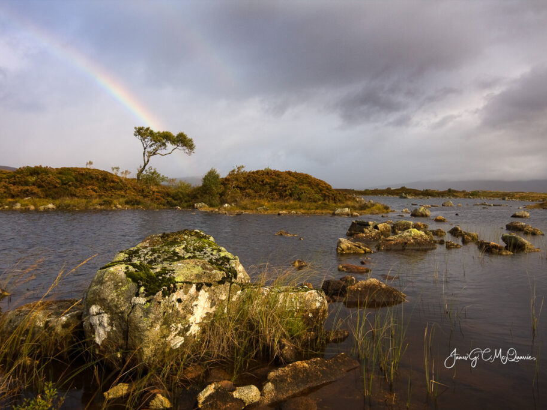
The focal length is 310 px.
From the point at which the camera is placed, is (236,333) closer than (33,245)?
Yes

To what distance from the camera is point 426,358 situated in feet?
14.7

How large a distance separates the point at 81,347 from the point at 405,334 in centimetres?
596

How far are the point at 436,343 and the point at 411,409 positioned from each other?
2.35m

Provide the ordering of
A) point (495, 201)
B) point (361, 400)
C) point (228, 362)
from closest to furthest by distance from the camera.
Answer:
point (361, 400)
point (228, 362)
point (495, 201)

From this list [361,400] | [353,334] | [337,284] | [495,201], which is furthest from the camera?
[495,201]

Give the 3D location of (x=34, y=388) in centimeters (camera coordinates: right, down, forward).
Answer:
(-337, 259, 428)

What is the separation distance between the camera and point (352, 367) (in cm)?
505

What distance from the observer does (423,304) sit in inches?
319

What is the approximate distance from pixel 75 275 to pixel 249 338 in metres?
7.11

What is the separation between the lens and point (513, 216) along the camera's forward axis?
35.2 meters

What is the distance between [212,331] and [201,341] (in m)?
0.25

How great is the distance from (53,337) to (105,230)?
1658 centimetres

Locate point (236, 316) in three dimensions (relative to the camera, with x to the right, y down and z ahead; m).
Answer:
(-0.66, 2.00, 5.50)

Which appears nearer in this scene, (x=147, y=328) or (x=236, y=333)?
(x=147, y=328)

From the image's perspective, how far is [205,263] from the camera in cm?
614

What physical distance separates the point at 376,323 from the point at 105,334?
16.8 ft

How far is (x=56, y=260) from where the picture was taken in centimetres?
1161

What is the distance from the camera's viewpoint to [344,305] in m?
7.97

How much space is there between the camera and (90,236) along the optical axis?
56.7ft

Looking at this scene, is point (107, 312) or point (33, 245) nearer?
point (107, 312)

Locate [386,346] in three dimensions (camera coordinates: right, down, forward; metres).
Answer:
(2.13, 2.67, 5.84)

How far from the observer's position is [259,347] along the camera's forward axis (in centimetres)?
538
